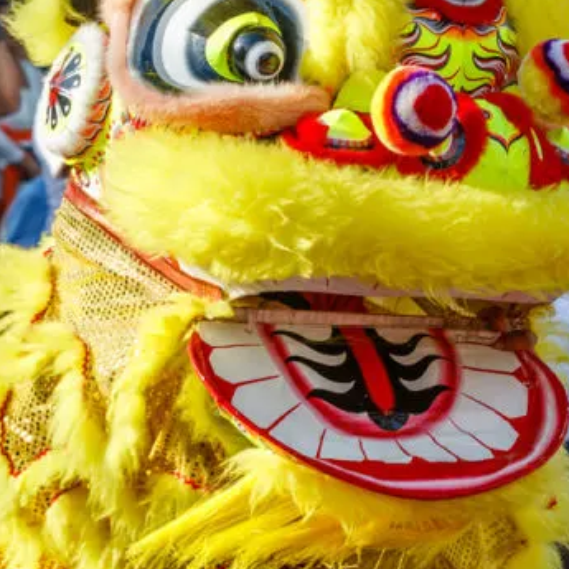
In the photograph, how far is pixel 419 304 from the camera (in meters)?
6.53

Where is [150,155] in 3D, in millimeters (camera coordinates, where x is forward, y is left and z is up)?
(6083, 186, 179)

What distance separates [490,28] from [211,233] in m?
0.96

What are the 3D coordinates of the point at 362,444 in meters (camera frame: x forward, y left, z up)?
(6.14, -0.11, -0.22)

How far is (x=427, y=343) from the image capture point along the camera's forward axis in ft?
21.2

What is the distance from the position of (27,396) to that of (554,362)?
953 mm

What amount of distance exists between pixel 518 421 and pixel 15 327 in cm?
87

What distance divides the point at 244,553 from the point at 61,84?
96 cm

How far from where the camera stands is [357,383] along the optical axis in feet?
20.6

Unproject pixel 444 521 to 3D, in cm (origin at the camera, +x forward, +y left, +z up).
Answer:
(623, -23, -34)

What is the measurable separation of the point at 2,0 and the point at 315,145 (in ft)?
48.2

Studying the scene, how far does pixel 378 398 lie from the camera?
20.6 feet

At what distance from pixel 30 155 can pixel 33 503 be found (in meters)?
9.74

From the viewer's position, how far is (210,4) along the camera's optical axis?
633 centimetres

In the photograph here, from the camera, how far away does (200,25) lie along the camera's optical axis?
6.30m

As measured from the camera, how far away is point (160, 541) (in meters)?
6.23

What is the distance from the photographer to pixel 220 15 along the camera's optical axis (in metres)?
6.32

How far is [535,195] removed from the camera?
6237 millimetres
